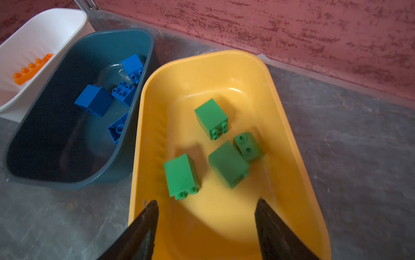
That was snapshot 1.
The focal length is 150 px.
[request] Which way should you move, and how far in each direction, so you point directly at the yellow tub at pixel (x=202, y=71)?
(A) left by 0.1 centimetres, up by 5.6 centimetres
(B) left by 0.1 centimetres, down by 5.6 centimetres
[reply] A
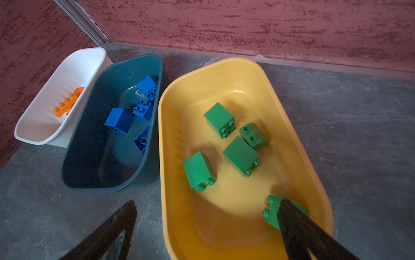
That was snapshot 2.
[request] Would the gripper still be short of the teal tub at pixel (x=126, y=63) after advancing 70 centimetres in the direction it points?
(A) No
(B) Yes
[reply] A
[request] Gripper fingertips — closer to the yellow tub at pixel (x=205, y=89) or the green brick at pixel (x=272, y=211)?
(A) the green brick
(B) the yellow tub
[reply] A
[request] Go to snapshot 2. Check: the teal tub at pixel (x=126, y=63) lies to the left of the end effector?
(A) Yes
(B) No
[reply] A
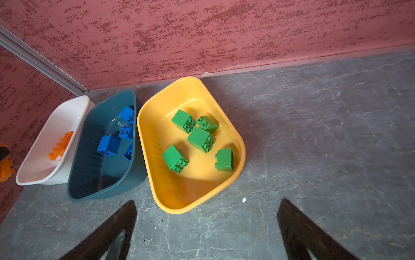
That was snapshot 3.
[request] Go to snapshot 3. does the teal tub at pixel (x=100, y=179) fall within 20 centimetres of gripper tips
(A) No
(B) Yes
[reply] A
